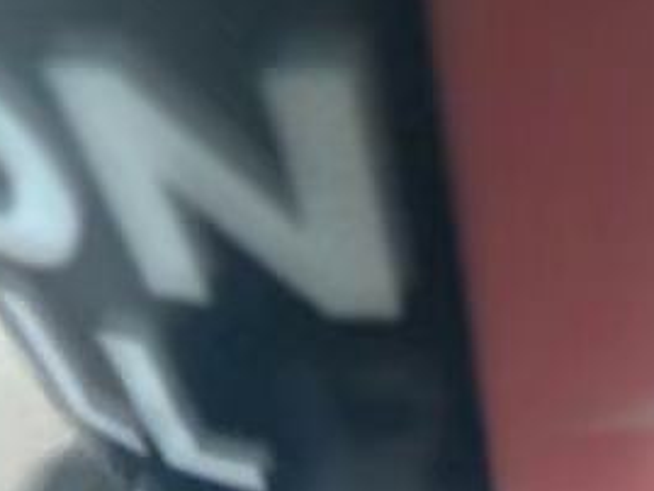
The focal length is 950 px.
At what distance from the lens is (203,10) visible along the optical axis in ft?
0.14

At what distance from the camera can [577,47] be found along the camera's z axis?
3.9 cm

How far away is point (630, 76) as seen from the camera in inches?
1.55

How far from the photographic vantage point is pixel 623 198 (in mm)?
43

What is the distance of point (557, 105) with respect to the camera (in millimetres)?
41

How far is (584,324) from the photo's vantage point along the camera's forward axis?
0.05m

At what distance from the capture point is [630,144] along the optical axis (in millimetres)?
41

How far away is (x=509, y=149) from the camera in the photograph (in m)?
0.04

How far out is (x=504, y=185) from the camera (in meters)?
0.04
